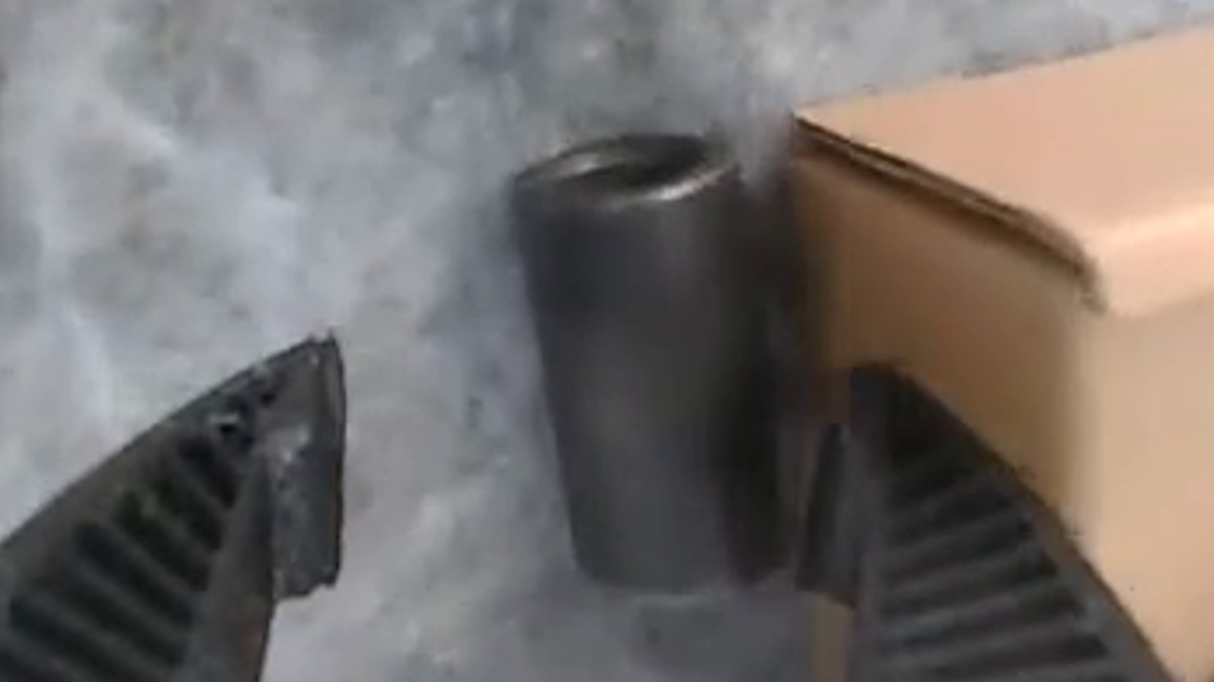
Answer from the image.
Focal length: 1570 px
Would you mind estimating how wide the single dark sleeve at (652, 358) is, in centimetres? 1.8 centimetres.
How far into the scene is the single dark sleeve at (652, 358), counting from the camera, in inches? 5.0 inches.
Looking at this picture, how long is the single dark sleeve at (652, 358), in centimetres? 3.9 centimetres.
